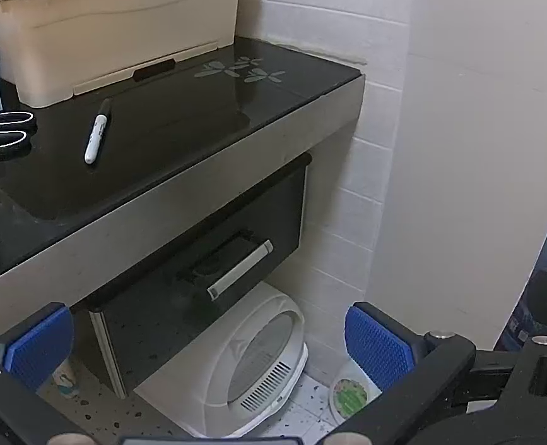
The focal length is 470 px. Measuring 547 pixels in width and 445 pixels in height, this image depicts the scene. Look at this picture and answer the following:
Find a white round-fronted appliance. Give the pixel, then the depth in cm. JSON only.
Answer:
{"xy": [250, 365], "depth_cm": 85.6}

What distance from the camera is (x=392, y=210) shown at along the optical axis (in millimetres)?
769

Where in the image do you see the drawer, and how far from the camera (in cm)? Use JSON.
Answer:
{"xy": [205, 263], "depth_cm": 64.7}

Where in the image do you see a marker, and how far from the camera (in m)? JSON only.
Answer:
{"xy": [96, 132], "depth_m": 0.431}

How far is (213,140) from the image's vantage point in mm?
463

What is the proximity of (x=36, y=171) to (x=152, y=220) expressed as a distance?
119 mm

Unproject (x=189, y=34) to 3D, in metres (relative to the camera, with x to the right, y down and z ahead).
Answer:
(-0.117, -0.272, 0.637)

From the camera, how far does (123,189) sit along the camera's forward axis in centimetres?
37.8

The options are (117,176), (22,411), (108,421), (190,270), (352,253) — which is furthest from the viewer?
(108,421)

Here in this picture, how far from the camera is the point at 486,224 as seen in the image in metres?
0.67

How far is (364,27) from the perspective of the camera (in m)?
0.64

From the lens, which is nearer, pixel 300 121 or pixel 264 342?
pixel 300 121

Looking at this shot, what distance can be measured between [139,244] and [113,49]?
0.929 ft

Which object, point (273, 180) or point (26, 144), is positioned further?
point (273, 180)

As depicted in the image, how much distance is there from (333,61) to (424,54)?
150mm

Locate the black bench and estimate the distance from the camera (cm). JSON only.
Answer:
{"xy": [149, 131], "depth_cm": 46.5}

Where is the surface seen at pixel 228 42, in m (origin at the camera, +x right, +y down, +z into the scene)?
(-0.068, -0.290, 0.719)

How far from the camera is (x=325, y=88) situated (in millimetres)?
605

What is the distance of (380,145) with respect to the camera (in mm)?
724

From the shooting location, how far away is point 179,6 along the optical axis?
0.59 meters

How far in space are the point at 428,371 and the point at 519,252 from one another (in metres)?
0.67
